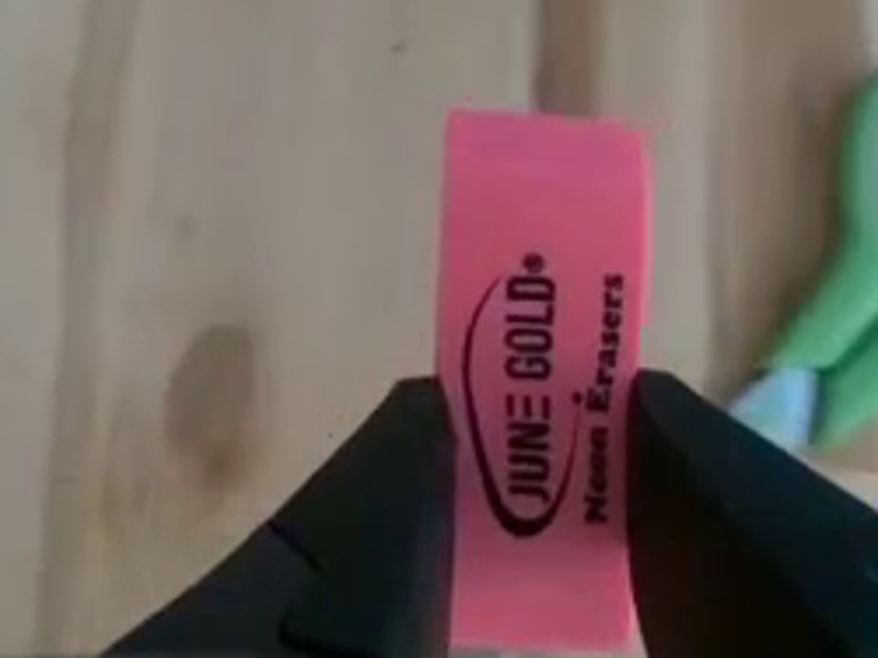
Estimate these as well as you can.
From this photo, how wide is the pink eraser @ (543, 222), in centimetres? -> About 1.7 centimetres
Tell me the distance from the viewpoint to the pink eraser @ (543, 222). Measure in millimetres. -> About 103 millimetres
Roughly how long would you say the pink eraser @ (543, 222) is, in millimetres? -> About 48 millimetres
